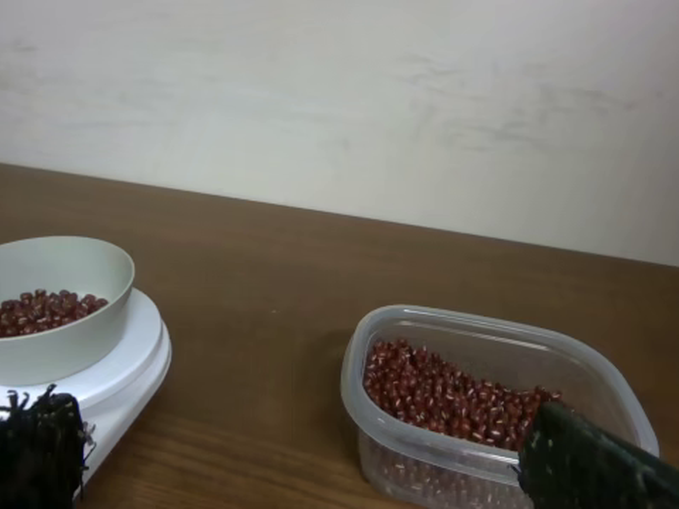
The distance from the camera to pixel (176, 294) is 0.43 metres.
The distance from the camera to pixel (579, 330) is 0.46 metres.
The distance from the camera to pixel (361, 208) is 0.63 metres.
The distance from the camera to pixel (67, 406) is 0.08 metres.
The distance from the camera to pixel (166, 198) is 0.62 metres.
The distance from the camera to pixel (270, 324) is 0.41 metres.
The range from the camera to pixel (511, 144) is 0.57 metres.
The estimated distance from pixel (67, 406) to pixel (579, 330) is 0.47 metres.
